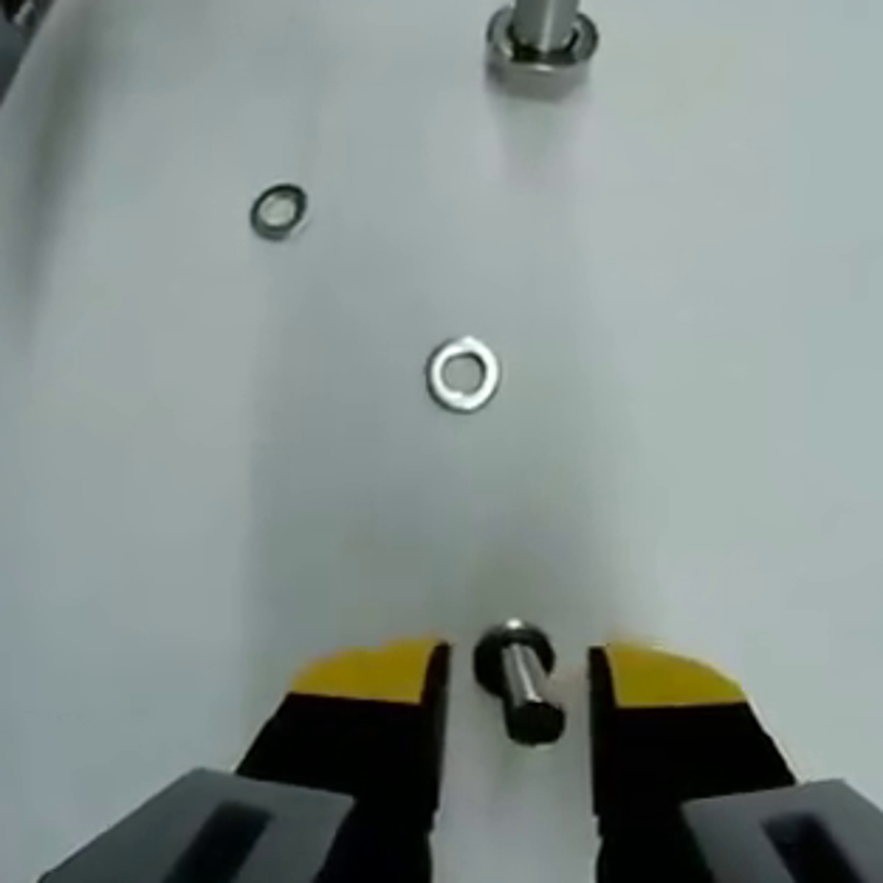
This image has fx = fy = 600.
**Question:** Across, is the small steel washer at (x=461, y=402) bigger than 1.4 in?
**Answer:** No

